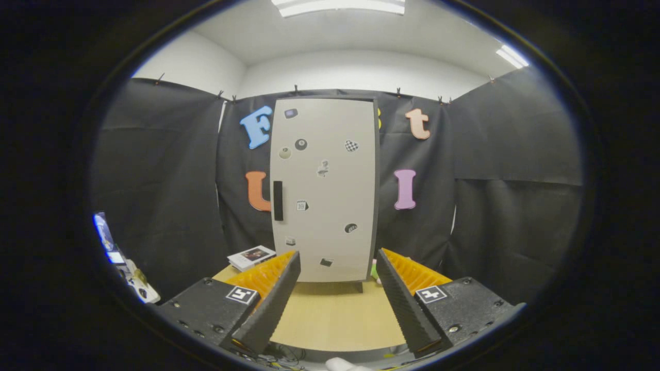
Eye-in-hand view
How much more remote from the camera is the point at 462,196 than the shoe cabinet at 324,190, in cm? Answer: approximately 43.7cm
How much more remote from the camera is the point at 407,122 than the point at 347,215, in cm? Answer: approximately 49.0cm
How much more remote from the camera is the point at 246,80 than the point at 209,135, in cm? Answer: approximately 21.6cm
